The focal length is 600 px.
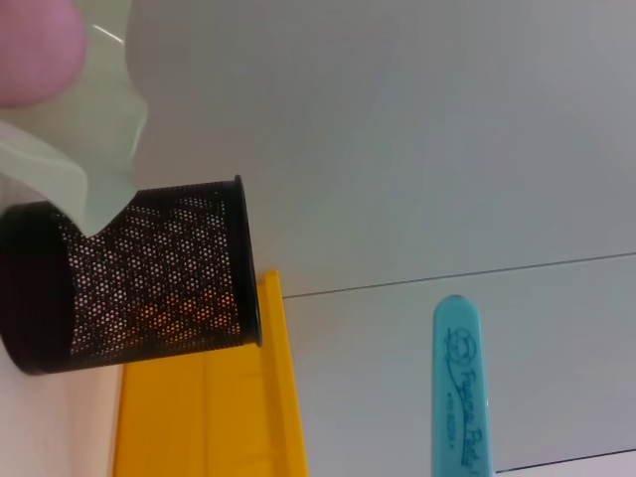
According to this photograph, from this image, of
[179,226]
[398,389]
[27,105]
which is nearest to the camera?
[27,105]

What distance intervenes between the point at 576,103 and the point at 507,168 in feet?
0.209

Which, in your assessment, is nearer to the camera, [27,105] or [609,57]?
[27,105]

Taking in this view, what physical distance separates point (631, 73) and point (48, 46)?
372mm

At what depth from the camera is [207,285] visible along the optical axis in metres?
0.252

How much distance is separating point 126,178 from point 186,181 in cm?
17.6

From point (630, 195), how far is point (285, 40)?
0.311 metres

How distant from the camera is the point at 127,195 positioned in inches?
9.22

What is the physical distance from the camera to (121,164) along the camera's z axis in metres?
0.264

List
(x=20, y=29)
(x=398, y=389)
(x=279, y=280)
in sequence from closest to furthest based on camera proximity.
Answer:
(x=20, y=29) → (x=279, y=280) → (x=398, y=389)

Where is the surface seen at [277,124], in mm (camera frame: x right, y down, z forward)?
(-22, -78, 403)

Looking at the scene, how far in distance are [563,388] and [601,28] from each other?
425 millimetres

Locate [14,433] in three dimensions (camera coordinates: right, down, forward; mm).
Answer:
(-121, 79, 249)

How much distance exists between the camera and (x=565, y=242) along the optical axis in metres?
0.518

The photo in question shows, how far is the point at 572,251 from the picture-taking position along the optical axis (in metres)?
0.527

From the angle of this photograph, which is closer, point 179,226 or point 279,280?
point 179,226

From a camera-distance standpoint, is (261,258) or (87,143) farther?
(261,258)

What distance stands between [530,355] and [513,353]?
2.1 centimetres

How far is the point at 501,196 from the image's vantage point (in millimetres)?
472

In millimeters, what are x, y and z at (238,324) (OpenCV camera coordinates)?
(-31, 36, 258)

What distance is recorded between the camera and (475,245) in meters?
0.506

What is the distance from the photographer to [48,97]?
0.226 metres

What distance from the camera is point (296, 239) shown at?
474 mm
